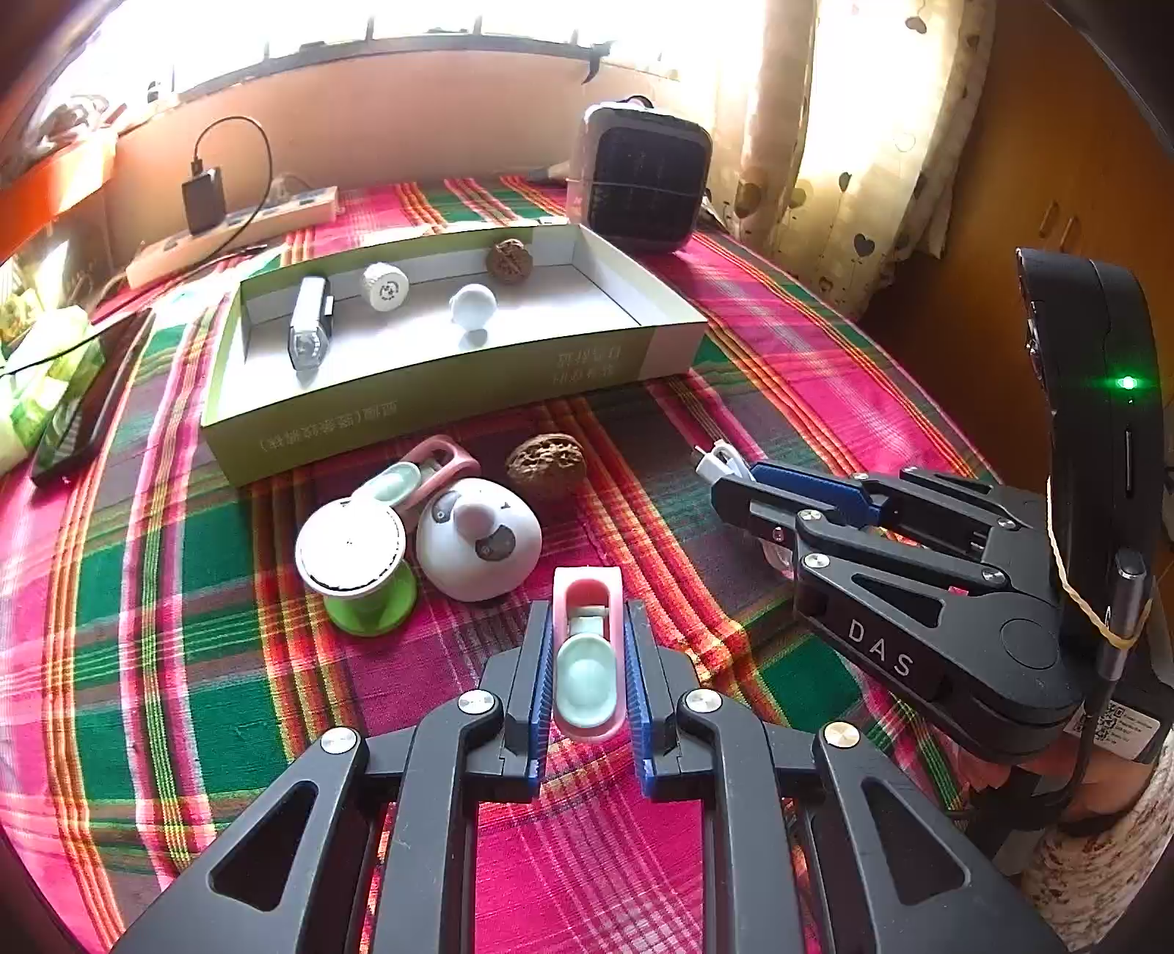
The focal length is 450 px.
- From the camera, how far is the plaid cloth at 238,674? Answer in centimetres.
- ~11.0 cm
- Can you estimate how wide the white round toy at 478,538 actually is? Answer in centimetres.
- ~4.0 cm
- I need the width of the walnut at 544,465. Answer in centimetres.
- ~2.9 cm
